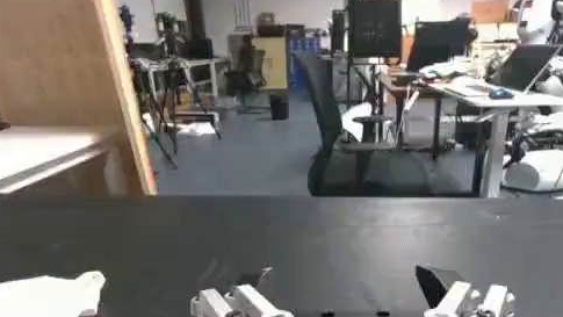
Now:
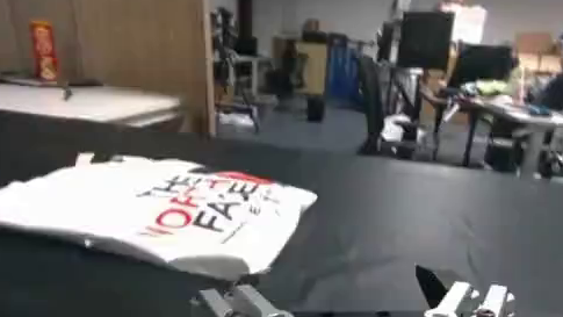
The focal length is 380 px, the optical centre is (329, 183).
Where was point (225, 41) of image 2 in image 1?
[171, 48]
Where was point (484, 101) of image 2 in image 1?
[444, 85]
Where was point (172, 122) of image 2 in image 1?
[92, 161]
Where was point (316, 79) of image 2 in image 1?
[277, 74]
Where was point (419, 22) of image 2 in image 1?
[367, 8]
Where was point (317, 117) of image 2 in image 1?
[281, 117]
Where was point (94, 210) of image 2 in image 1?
out of view
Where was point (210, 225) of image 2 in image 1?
out of view
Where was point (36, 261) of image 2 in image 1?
out of view
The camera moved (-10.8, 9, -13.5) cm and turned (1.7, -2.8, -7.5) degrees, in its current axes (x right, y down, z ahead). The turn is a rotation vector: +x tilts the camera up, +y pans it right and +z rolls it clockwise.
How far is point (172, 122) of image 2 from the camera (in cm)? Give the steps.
In image 1: (92, 161)
Lens distortion: small
Without the rotation = (92, 161) rotated by (-1.7, 2.8, 7.5) degrees = (121, 144)
Disparity in x = 121 − 172 = -51 px
Pixels from centre = 121 − 329 = -208 px
Depth = (focal length × move right − pixels from centre × move ahead) ÷ disparity = (380 × (-10.8) − (-208) × (-13.5)) ÷ (-51) = (-4104 − 2808) ÷ (-51) = -6912 ÷ (-51) = 135.5 cm
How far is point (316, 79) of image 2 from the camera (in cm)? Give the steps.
In image 1: (277, 74)
Lens distortion: small
Without the rotation = (277, 74) rotated by (-1.7, 2.8, 7.5) degrees = (310, 82)
Disparity in x = 310 − 316 = -6 px, too small to triangulate
Depth by eye ≈ 748.1 cm
